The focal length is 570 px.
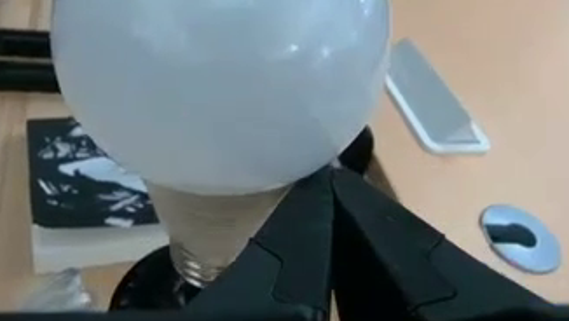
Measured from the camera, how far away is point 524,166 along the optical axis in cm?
60.1

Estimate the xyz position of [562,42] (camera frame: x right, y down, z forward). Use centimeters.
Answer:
(44.4, -18.7, 88.4)

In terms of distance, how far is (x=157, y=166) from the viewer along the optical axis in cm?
10.9

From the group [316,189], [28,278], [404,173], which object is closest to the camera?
[316,189]

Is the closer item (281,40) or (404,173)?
(281,40)

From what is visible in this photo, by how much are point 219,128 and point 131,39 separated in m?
0.022

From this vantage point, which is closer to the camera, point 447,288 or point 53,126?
point 447,288

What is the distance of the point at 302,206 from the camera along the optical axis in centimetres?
8.8

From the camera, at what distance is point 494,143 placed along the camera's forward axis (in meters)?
0.619

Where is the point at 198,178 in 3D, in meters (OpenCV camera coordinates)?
(-0.016, 0.003, 0.110)

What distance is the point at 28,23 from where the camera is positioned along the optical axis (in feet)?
1.886

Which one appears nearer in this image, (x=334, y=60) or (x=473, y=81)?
(x=334, y=60)

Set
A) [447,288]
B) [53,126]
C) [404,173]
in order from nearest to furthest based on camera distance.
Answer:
[447,288]
[53,126]
[404,173]

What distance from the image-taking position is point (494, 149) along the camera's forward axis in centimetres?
61.0

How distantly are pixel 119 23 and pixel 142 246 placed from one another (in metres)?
0.322

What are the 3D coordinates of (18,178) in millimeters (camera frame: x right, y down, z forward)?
(-200, 13, 432)

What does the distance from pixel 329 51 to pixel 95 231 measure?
0.326m

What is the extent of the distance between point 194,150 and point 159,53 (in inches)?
0.76

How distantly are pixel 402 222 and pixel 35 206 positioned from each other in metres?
0.363

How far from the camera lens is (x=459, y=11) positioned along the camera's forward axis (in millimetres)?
876

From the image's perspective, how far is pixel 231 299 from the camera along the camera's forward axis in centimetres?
6.2

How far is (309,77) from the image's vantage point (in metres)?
0.103

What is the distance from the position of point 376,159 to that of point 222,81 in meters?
0.459
